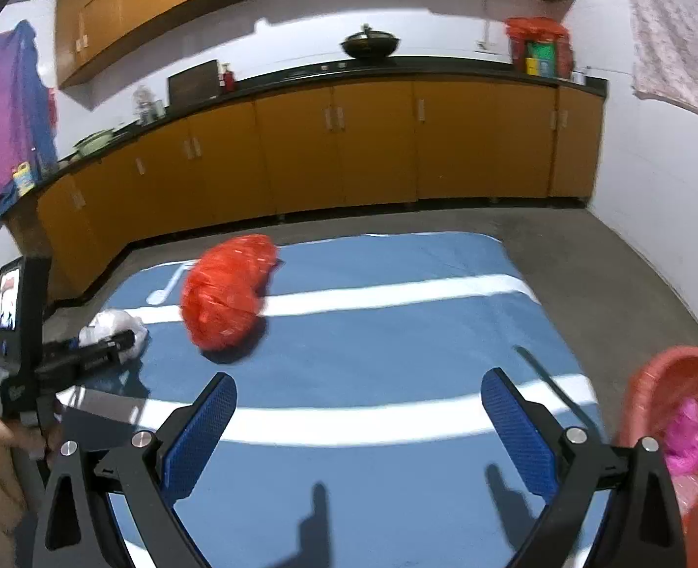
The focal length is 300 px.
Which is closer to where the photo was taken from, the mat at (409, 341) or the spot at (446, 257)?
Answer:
The mat at (409, 341), it seems.
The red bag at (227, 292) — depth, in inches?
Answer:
It's about 9.3 in away.
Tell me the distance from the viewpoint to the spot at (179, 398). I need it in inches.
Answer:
8.5 in or so.
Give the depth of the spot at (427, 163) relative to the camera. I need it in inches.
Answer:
54.9 in from the camera.
